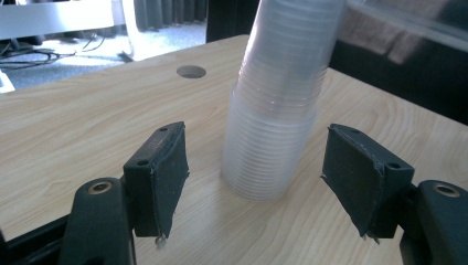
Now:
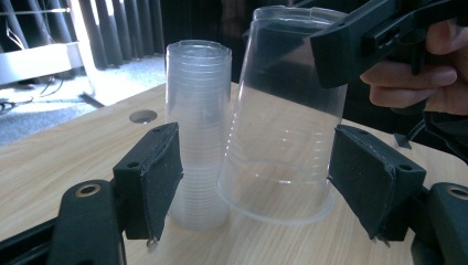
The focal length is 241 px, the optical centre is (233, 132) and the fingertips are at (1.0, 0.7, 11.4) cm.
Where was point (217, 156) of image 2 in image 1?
[298, 113]
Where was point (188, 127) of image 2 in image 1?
[268, 76]
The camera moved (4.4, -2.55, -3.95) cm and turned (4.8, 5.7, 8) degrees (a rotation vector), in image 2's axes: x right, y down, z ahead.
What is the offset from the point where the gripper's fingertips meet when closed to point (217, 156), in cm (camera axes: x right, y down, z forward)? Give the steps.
Same point in image 1: (298, 113)
Lens distortion: small
Without the rotation = (298, 113) rotated by (-4.8, -5.7, -8) degrees = (271, 126)
Parallax in x = 271 - 217 = 54 px
Pixels from centre = 271 - 233 = 38 px
Depth = (focal length × move right - pixels from centre × move ahead) / parallax = (241 × 4.4 - 38 × (-3.95)) / 54 = (1060.4 - (-150.1)) / 54 = 1210.5 / 54 = 22.4 cm
Right of the camera = (x - centre x) × depth / focal length = (217 - 233) × 22.4 / 241 = -1.5 cm
Down from the camera = (y - centre y) × depth / focal length = (156 - 132) × 22.4 / 241 = 2.2 cm
From the fingertips = (right, down, depth) - fingertips = (-1.5, 2.2, 22.4) - (1.0, 0.7, 11.4) = (-2.5, 1.5, 11.0) cm
Would the fingertips close on that exact spot? no
